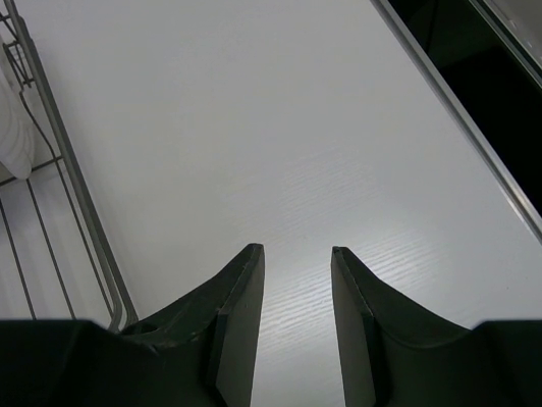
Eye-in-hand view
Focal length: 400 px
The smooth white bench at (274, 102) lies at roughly 44.6 cm from the camera.
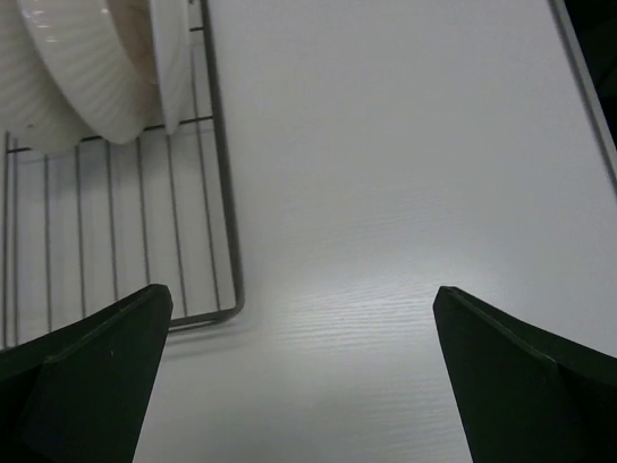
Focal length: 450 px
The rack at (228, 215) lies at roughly 42.4 cm from the camera.
